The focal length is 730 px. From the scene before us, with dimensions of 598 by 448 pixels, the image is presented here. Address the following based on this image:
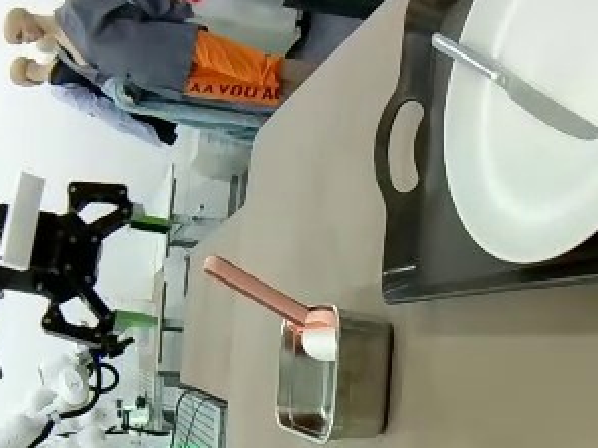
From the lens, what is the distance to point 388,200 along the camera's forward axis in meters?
0.642

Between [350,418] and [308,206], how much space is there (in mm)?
392

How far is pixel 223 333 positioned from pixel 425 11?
5.862 feet

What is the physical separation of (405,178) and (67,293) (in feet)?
1.077

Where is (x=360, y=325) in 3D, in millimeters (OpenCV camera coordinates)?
(54, 89, 636)

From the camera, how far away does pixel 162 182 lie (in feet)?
17.169

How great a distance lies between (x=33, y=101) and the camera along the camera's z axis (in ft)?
16.299

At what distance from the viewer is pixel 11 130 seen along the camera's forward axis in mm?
4879

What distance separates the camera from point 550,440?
0.413m

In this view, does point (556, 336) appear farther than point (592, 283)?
Yes

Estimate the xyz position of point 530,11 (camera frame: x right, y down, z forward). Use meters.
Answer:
(0.158, -0.155, 0.487)

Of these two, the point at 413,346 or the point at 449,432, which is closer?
the point at 449,432

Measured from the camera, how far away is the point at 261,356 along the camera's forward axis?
107.6 cm

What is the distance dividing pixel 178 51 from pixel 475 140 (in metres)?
2.908

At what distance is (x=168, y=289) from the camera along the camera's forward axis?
4829mm

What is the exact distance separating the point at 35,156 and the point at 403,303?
472.8 centimetres

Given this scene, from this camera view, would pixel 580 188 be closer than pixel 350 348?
Yes

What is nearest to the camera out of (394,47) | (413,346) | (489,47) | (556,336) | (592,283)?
(592,283)

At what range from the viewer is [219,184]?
5871mm

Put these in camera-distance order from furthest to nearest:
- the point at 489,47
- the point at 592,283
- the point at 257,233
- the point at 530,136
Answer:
the point at 257,233
the point at 489,47
the point at 530,136
the point at 592,283

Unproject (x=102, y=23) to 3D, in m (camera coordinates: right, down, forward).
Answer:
(-0.872, -0.883, 3.054)

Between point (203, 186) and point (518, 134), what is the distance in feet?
17.652

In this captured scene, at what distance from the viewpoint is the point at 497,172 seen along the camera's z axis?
19.58 inches
